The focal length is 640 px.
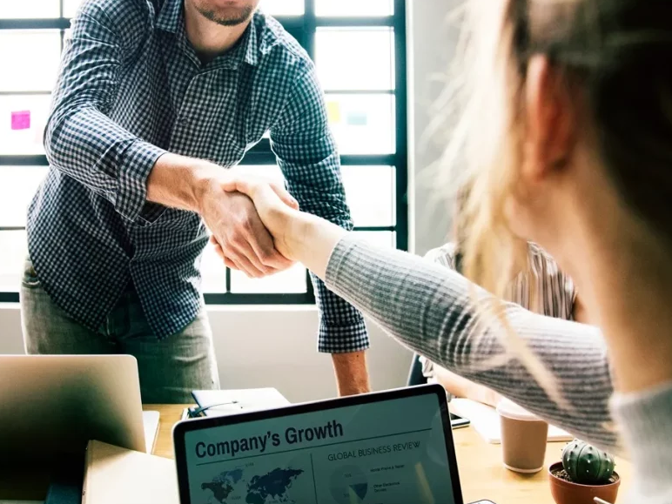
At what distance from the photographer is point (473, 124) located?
446 mm

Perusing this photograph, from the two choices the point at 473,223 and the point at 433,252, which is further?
the point at 433,252

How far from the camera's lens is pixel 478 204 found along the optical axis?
489mm

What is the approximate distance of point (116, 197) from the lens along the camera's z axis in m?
1.25

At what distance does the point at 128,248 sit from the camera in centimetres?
169

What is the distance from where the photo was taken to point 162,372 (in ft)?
5.62

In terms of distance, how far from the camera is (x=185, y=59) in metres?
1.68

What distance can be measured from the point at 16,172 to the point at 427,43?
2234 millimetres

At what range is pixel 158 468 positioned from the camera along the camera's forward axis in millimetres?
959

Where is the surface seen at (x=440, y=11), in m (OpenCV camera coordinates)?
(0.49, -1.13, 3.01)

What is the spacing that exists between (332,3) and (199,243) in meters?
1.97

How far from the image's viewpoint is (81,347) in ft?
5.54

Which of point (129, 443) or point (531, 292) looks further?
point (531, 292)

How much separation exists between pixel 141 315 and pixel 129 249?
18cm

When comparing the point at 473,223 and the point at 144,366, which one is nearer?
the point at 473,223

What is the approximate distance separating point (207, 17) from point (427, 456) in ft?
4.09

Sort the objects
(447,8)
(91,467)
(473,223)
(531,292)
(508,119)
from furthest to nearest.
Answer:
(447,8) > (531,292) > (91,467) > (473,223) > (508,119)

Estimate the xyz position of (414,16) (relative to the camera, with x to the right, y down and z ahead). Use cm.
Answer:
(37, -111, 303)

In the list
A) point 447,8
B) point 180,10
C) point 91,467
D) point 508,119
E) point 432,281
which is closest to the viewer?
point 508,119

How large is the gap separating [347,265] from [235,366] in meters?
2.36

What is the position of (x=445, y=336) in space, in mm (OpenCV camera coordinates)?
(135, 105, 786)

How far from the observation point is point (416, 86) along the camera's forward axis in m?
3.07

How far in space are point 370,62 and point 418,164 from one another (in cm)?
65
